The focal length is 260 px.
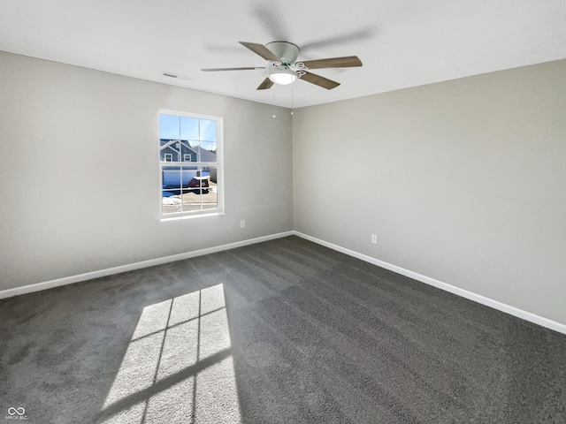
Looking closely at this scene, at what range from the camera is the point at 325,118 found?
14.0 ft

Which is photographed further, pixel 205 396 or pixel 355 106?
pixel 355 106

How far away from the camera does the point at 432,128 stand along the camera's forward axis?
3010 millimetres

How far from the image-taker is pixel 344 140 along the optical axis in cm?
403

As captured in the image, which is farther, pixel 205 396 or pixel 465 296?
pixel 465 296

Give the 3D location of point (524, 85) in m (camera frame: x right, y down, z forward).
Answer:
(2.23, -1.17, 2.36)

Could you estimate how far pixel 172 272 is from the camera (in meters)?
3.38

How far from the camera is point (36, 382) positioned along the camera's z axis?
5.49ft

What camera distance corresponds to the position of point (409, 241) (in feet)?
11.0

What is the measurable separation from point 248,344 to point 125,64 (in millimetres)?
3107

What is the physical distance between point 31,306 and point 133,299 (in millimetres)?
921

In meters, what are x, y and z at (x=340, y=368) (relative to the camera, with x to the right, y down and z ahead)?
(0.42, 1.13, 1.83)

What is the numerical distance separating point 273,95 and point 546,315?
405 cm

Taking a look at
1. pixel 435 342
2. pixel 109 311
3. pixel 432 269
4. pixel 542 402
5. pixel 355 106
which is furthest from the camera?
pixel 355 106

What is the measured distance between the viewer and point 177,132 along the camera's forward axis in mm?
3750

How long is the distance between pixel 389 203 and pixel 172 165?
3.14 m

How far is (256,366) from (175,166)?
2959 mm

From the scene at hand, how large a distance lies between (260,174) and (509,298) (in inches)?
145

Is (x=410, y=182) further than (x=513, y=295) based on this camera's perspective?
Yes

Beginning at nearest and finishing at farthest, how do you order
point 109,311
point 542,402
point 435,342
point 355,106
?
point 542,402 < point 435,342 < point 109,311 < point 355,106

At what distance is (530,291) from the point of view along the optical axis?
2441 mm

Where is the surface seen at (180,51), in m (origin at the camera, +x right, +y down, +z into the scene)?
(-0.96, -1.51, 2.41)

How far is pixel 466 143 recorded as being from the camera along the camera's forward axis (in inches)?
108
